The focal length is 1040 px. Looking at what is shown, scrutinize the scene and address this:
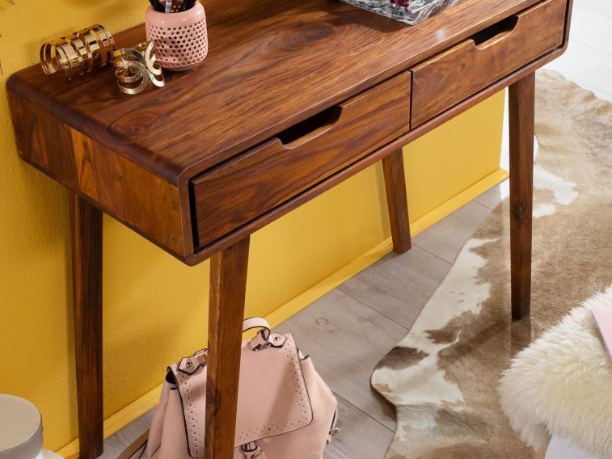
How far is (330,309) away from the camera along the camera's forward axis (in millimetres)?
2368

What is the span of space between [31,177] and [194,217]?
16.5 inches

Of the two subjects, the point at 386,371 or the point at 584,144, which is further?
the point at 584,144

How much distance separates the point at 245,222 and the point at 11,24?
47 cm

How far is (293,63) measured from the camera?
1.60m

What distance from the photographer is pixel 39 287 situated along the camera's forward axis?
5.90 feet

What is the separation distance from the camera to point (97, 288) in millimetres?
1810

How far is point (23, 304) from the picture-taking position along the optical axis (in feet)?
5.87

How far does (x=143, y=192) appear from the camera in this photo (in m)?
1.44

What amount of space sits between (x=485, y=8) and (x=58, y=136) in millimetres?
753

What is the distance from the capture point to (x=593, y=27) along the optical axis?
3.56m

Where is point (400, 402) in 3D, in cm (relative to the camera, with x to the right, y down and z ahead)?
(19, 34, 211)

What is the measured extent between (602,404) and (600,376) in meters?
0.05

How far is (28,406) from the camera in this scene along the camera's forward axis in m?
1.73

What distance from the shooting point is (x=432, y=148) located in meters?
2.54

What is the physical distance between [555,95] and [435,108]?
1550 mm

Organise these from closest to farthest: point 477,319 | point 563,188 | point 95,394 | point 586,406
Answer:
point 586,406, point 95,394, point 477,319, point 563,188

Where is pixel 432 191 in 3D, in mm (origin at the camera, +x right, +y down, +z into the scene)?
(317, -95, 2625)

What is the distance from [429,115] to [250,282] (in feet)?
2.17

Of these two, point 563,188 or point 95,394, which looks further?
point 563,188

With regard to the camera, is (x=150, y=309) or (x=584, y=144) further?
(x=584, y=144)

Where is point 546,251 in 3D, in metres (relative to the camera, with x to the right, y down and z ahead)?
(0.58, 0.05, 2.53)

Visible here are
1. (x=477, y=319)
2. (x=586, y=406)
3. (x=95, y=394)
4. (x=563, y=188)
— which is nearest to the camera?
(x=586, y=406)
